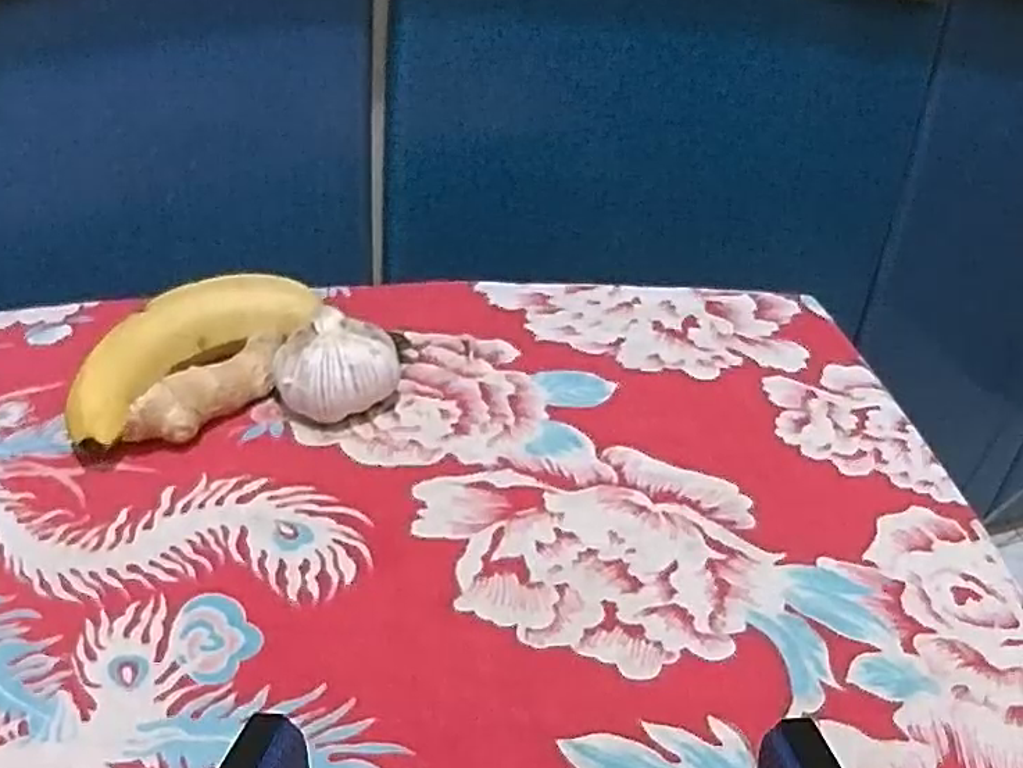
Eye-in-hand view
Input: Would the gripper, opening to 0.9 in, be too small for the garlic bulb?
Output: yes
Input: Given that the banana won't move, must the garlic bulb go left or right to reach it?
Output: left
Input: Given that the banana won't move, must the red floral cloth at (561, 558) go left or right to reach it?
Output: left
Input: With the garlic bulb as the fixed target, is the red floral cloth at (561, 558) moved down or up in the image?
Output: up
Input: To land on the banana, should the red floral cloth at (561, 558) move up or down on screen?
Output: up
